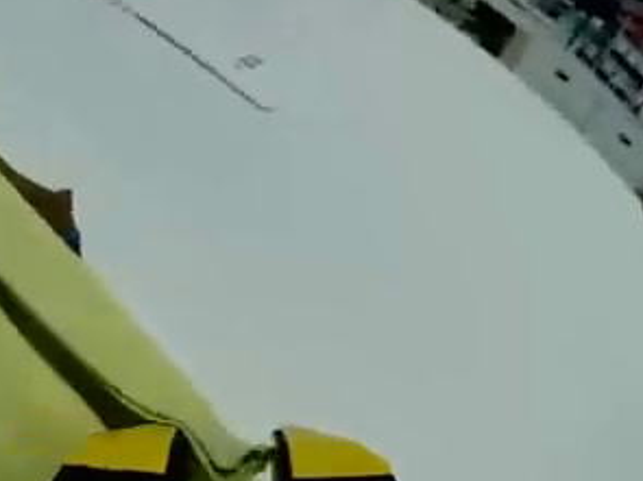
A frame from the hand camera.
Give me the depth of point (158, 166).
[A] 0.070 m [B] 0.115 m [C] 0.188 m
[C] 0.188 m
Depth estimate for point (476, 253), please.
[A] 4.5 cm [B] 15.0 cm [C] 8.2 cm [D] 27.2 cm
[D] 27.2 cm
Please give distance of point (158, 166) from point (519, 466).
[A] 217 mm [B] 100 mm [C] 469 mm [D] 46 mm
[A] 217 mm
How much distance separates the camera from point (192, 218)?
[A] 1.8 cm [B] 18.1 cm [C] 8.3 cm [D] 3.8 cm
[B] 18.1 cm
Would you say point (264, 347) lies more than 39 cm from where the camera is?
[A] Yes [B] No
[B] No
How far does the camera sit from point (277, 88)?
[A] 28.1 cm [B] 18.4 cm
[A] 28.1 cm
